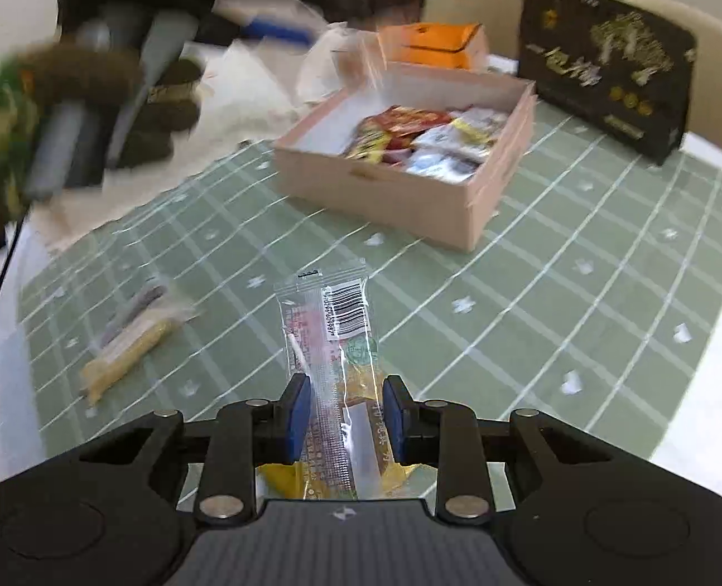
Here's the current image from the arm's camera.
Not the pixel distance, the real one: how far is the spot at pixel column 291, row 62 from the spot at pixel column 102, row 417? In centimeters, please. Approximately 53.1 cm.
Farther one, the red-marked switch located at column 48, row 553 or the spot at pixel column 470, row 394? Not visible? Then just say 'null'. null
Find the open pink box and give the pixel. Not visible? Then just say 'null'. column 479, row 200
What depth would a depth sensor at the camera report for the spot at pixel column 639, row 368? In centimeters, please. Approximately 23.7 cm.
